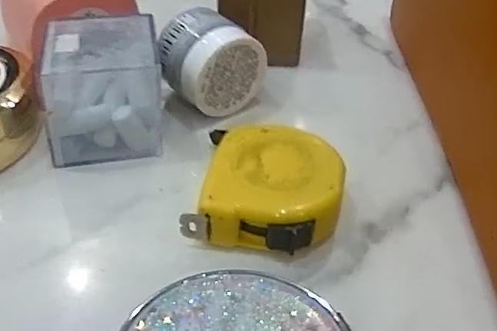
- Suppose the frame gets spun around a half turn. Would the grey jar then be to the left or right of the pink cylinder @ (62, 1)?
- left
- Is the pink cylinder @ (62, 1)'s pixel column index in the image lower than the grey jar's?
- yes
